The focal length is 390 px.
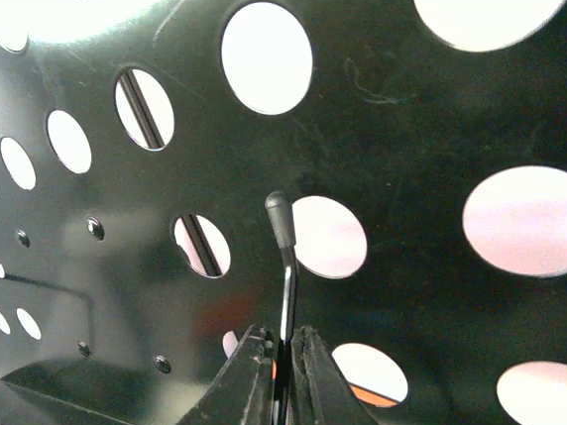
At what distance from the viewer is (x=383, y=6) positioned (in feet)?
0.216

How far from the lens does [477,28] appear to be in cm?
6.1

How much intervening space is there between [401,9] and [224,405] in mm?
71

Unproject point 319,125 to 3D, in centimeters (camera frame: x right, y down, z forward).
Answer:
(0.8, -1.8, 8.1)

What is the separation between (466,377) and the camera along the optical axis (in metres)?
0.090

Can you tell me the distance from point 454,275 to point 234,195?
5.6cm

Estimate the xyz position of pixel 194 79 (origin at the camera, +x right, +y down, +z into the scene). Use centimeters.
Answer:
(-2.1, -3.2, 9.2)

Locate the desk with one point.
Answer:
(408, 110)

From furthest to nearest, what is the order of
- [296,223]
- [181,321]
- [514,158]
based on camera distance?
[181,321] → [296,223] → [514,158]

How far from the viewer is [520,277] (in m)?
0.074

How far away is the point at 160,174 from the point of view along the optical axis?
112mm

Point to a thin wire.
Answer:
[286, 279]

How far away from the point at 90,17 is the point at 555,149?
0.110 meters

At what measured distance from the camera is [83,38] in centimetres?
10.4

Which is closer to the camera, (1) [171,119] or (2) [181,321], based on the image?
(1) [171,119]

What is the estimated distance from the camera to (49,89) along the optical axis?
4.78 inches

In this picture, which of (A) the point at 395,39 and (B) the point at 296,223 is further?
(B) the point at 296,223

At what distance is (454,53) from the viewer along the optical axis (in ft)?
0.209
